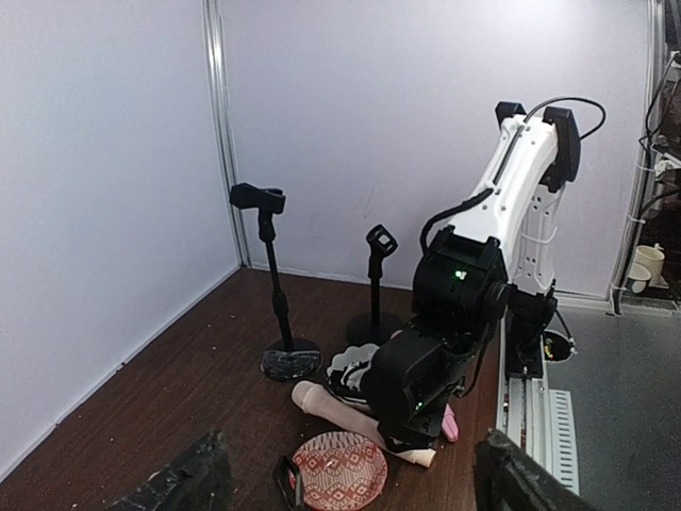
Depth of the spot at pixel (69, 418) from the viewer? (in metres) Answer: Approx. 0.487 metres
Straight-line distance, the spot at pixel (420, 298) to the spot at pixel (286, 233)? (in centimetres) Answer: Approx. 71.7 centimetres
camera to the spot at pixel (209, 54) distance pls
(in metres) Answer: Approx. 0.791 metres
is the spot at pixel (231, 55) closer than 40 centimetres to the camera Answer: No
